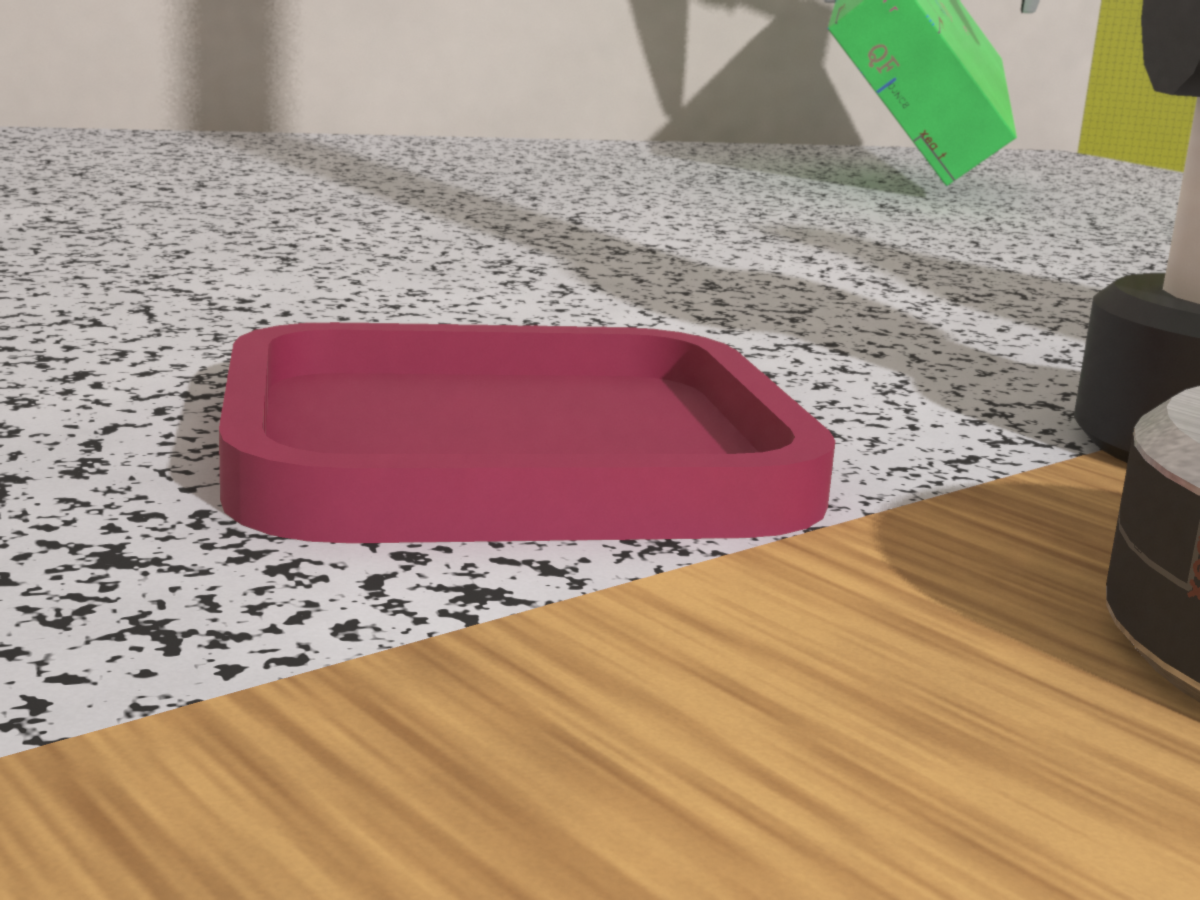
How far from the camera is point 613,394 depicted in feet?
1.094

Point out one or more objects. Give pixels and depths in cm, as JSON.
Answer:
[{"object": "tray", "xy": [511, 413], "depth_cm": 31.4}]

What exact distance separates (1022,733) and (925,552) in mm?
65

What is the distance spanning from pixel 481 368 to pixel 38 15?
1.827ft

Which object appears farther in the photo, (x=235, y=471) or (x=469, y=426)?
(x=469, y=426)

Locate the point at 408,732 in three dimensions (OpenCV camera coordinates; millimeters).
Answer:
(-24, 35, 184)

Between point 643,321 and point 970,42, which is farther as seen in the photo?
point 970,42

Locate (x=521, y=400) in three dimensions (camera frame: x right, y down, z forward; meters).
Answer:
(-0.017, -0.011, 0.324)

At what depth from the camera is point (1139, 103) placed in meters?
3.255

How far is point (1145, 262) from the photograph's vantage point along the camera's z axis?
584mm

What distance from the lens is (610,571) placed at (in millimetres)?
240

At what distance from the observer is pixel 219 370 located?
0.344 meters

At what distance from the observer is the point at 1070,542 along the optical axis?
0.873 feet

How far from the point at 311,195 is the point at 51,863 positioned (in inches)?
19.41

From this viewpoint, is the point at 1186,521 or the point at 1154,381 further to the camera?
the point at 1154,381

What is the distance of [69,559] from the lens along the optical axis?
231mm

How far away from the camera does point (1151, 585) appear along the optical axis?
8.24 inches

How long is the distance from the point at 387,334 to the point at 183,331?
0.072 metres
